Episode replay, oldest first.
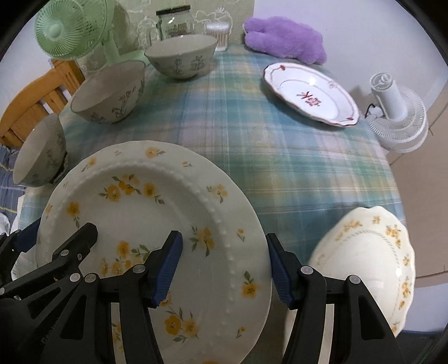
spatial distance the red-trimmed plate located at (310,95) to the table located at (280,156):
17 centimeters
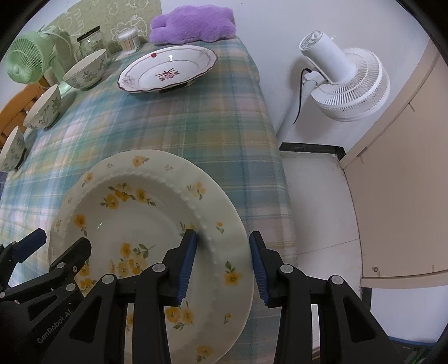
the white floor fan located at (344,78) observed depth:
30 centimeters
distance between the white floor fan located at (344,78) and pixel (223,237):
51 centimeters
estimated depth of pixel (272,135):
21 centimeters
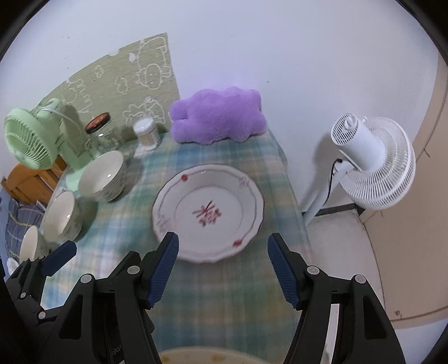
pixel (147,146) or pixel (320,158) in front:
pixel (147,146)
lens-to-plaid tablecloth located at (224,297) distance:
21 centimeters
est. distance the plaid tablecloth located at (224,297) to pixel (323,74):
55 centimeters
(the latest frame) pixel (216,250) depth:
23 centimeters
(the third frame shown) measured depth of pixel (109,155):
32 centimeters
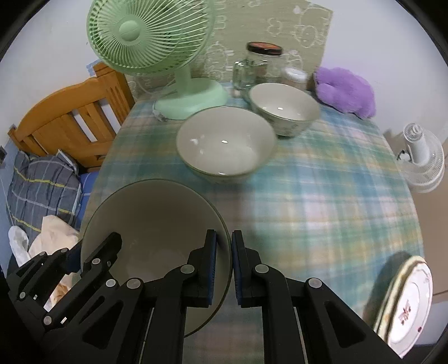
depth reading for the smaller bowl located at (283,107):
29 centimeters
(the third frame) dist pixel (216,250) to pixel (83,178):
33 centimeters
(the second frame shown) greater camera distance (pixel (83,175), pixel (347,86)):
pixel (347,86)
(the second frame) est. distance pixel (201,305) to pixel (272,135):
20 centimeters
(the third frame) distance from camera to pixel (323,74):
33 centimeters
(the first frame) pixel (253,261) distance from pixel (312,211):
11 centimeters
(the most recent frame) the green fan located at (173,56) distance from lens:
19 centimeters
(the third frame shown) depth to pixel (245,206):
27 centimeters
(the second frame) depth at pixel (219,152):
19 centimeters
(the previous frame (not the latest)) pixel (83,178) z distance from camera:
29 centimeters
